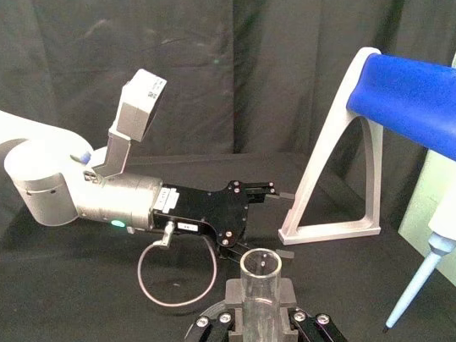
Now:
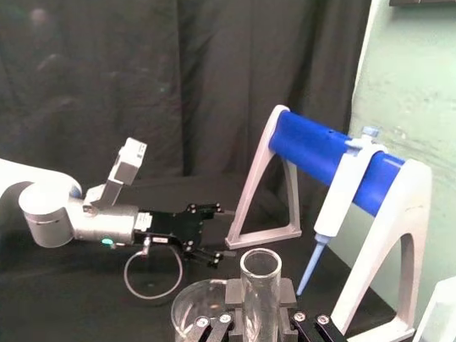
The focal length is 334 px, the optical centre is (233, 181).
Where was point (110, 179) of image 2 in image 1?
[112, 131]
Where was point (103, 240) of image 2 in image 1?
[113, 222]
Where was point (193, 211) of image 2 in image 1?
[236, 190]
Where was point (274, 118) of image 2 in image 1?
[357, 66]
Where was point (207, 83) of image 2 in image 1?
[266, 39]
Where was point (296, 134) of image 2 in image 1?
[394, 82]
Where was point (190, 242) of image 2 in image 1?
[229, 233]
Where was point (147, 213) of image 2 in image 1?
[173, 189]
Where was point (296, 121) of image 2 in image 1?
[394, 65]
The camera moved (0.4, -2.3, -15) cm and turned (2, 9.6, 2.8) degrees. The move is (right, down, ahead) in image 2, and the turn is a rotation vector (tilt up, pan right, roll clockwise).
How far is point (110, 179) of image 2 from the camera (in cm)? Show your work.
Same point in image 1: (112, 131)
Lens distortion: small
Corrected for the turn = (112, 131) rotated by (-2, -9.6, -2.8) degrees = (42, 147)
Parallax in x = 42 - 110 = -68 px
Pixels from centre = 42 - 233 = -191 px
Depth = (focal length * move right - pixels from centre * move ahead) / parallax = (334 * 0.4 - (-191) * (-15)) / (-68) = (133.6 - 2865) / (-68) = -2731.4 / (-68) = 40.2 cm
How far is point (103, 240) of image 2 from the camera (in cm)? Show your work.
Same point in image 1: (113, 222)
Lens distortion: small
Corrected for the turn = (113, 222) rotated by (-2, -9.6, -2.8) degrees = (47, 245)
Parallax in x = 47 - 103 = -56 px
Pixels from centre = 47 - 233 = -186 px
Depth = (focal length * move right - pixels from centre * move ahead) / parallax = (334 * 0.4 - (-186) * (-15)) / (-56) = (133.6 - 2790) / (-56) = -2656.4 / (-56) = 47.4 cm
